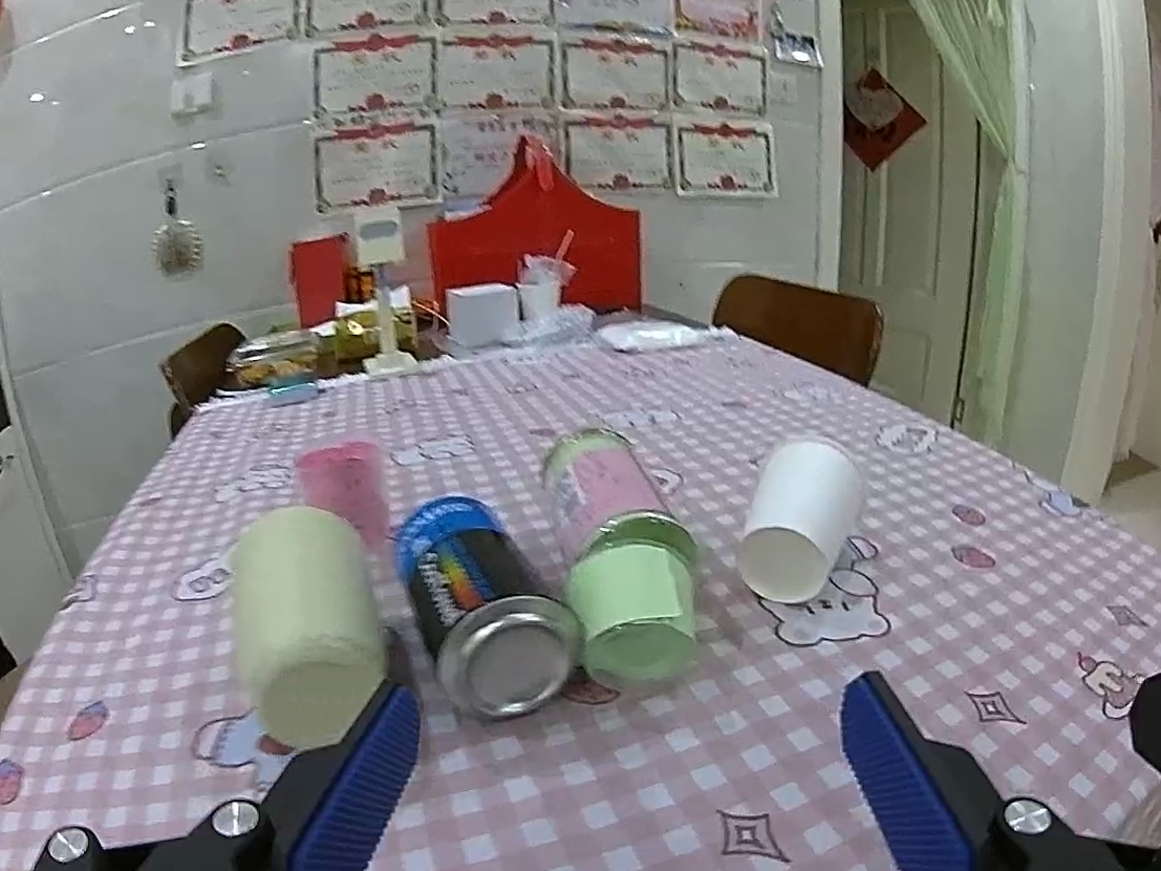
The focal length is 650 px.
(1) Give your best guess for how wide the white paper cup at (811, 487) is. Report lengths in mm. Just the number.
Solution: 60
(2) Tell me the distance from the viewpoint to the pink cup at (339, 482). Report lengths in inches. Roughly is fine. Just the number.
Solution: 15
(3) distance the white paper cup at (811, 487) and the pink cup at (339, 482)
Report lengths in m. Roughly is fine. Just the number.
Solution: 0.29
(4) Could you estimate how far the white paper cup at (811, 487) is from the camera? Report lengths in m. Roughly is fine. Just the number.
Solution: 0.36
